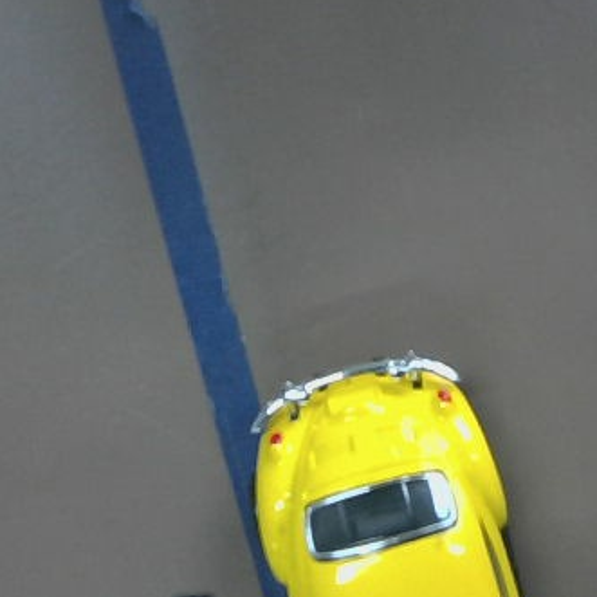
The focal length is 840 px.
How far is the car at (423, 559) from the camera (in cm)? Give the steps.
Physical size ≈ 4.1 cm
Endpoints: (286, 593), (504, 540)
Size in the image = √((504 − 286)² + (593 − 540)²) = 224 px
Distance = focal length × physical size ÷ size in the image = 840 × 4.1 ÷ 224 = 15.4 cm
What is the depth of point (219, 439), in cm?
17.7
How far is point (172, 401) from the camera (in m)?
0.176
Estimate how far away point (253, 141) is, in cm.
17.2
